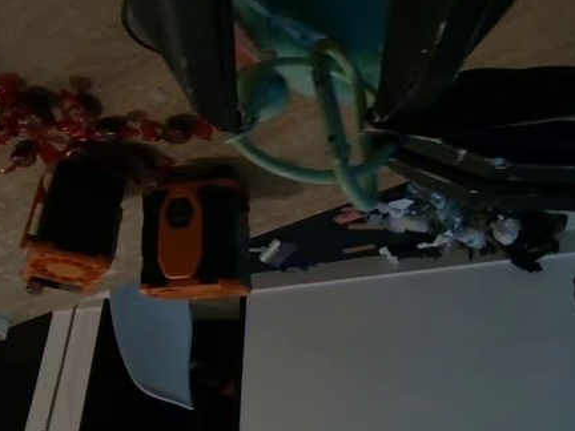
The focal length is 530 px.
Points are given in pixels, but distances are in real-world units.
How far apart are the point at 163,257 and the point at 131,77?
136 mm

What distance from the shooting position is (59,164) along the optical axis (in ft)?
1.310

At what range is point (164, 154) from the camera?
0.406m

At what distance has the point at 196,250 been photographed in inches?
15.57

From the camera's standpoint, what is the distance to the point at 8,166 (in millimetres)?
426

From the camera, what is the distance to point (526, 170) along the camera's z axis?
0.119 meters

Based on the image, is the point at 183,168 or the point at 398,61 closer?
the point at 398,61

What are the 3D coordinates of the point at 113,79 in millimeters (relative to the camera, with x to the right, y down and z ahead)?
(-110, -87, 333)

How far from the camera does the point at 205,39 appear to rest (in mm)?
75

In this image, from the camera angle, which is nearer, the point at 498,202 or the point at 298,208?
the point at 498,202

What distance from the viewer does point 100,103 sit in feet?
1.162

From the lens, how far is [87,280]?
413 mm

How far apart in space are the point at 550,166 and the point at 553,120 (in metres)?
0.012

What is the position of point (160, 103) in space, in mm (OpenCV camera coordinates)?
(-85, -76, 353)

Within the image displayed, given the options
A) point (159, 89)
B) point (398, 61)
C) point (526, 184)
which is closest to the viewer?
point (398, 61)

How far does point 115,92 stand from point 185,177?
0.107 m

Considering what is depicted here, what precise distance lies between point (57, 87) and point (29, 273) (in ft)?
0.493

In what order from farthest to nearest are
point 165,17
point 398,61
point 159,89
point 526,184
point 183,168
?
point 183,168, point 159,89, point 526,184, point 398,61, point 165,17

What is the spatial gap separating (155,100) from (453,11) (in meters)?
0.305

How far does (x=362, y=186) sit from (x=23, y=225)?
49.6 centimetres

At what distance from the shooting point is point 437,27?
76 millimetres

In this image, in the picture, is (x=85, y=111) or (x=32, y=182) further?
(x=32, y=182)

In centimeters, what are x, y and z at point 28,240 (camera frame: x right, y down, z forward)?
(-18.6, 1.8, 37.9)
